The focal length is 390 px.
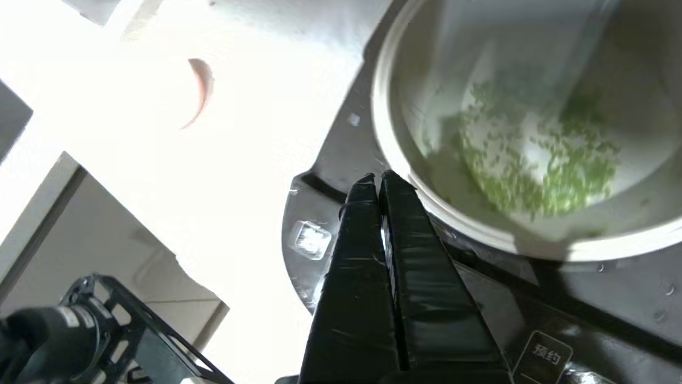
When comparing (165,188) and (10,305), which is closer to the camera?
(165,188)

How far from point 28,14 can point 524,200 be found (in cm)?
94.0

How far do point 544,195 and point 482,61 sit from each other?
130 millimetres

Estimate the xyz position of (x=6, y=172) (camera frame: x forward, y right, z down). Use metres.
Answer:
(0.676, -0.575, -0.033)

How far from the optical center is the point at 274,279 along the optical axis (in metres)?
0.443

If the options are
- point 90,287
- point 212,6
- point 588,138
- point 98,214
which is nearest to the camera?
point 588,138

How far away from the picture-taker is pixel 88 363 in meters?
0.485

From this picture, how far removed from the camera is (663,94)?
28.0 cm

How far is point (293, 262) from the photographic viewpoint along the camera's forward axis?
23.5 centimetres

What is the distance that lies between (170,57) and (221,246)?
0.283 metres

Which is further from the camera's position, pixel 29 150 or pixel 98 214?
pixel 98 214

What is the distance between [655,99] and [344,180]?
244 millimetres

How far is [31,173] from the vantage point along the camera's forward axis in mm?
660

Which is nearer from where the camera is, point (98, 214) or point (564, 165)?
point (564, 165)

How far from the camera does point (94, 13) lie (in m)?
0.576

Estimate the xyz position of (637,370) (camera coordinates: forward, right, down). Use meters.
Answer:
(0.157, 0.126, 0.076)

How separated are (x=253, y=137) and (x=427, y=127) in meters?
0.264

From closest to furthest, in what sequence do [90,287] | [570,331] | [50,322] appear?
[570,331] < [50,322] < [90,287]

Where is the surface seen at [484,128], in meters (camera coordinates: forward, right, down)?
(0.339, 0.127, -0.056)

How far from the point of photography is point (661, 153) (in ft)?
0.907

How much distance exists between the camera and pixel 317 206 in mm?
233

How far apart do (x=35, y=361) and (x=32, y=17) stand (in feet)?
2.177

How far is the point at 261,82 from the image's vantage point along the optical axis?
0.529 m
